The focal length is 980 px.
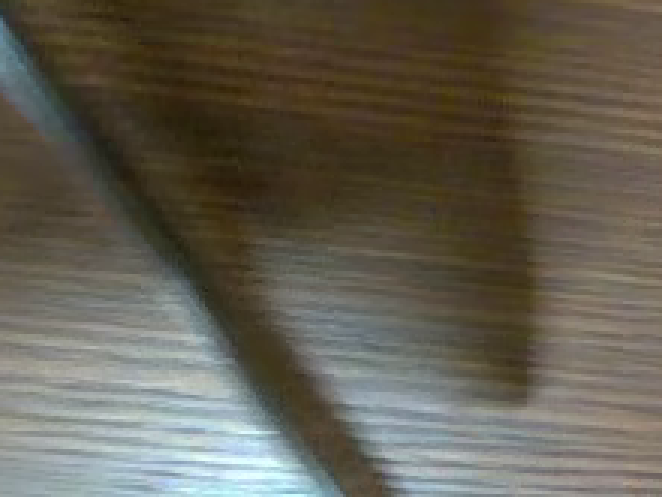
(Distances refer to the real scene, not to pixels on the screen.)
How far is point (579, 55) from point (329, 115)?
0.028 m

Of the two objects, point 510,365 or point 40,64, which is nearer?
point 40,64

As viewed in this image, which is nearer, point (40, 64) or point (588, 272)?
point (40, 64)

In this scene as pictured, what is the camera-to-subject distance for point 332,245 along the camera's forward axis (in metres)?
0.109

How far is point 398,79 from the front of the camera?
10.6 cm

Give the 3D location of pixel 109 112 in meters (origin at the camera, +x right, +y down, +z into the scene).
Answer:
(-0.023, -0.014, 0.098)

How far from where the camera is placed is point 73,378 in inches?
4.13

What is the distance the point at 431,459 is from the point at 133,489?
0.035 meters

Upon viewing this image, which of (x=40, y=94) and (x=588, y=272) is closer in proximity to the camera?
(x=40, y=94)

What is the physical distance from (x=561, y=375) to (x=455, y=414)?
13 mm

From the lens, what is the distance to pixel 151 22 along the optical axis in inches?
3.79

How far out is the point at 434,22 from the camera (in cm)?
10.5

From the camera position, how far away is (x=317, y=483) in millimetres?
117

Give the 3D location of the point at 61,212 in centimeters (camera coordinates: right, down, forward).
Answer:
(-2.8, -0.4, 9.9)

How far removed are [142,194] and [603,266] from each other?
0.053 m

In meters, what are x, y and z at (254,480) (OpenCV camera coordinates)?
(-0.009, 0.027, 0.115)

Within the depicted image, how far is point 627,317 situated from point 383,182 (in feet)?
0.113

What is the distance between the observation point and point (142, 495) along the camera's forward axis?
0.111m

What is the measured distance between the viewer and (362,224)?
109mm

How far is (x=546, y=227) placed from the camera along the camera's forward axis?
0.116 metres

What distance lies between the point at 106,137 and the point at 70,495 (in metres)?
0.041
